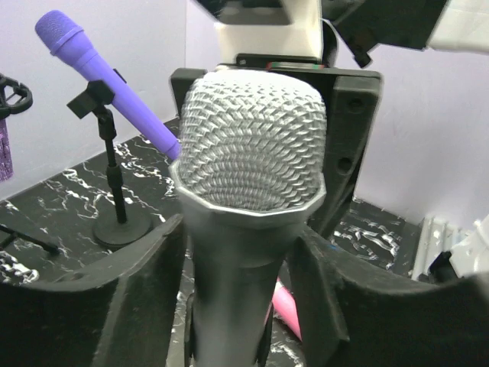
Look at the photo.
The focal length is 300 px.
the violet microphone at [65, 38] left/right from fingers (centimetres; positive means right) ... -20.4
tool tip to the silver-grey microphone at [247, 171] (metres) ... 0.064
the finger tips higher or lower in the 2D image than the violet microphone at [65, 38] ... lower
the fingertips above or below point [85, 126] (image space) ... below
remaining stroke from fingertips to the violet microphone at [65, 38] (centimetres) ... 27.5
